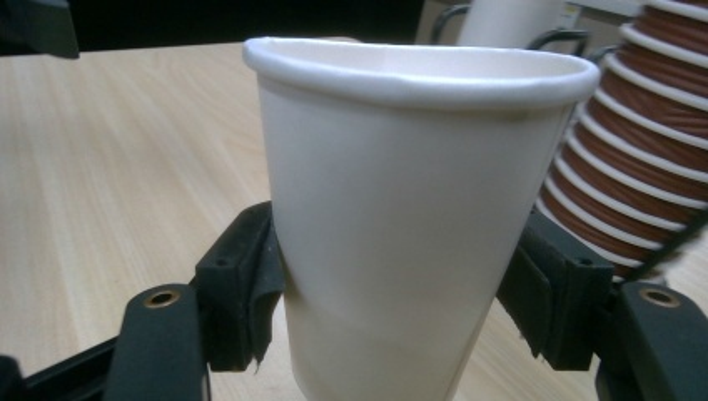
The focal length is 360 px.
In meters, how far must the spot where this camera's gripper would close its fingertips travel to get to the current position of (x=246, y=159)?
0.216

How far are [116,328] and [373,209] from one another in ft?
0.576

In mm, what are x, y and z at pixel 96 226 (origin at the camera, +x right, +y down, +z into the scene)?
(-157, 16, 221)

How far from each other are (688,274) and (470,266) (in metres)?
0.296

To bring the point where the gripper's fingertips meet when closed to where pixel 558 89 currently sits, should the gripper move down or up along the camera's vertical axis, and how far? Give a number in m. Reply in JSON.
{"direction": "up", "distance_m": 0.021}

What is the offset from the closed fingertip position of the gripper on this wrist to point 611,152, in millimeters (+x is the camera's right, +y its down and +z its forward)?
(117, -30, 63)

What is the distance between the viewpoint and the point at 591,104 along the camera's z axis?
187 mm

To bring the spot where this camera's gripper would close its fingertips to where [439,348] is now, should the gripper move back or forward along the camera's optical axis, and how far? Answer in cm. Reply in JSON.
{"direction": "back", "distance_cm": 3.7}

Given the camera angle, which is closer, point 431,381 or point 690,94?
point 431,381

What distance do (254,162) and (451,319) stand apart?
0.254 meters

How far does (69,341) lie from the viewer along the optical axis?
6.41 inches

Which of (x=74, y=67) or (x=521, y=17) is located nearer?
(x=521, y=17)

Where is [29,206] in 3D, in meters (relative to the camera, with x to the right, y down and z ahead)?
(-0.204, 0.004, 0.227)

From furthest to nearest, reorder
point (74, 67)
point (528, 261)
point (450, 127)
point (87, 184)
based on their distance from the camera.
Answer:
point (74, 67) → point (87, 184) → point (528, 261) → point (450, 127)

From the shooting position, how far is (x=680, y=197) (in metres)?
0.164

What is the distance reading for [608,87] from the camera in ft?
0.584

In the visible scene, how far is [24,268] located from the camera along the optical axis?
0.626 feet

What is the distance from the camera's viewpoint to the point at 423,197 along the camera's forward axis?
0.051 m

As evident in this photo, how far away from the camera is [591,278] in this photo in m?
0.063

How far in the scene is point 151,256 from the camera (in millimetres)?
208

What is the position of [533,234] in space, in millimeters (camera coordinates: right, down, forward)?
(38, 7, 76)

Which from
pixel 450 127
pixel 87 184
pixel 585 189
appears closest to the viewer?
pixel 450 127

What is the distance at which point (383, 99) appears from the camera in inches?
1.75

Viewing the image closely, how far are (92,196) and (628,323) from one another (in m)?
0.287

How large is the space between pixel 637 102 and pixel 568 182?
1.99 inches

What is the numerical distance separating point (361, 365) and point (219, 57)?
0.504 meters
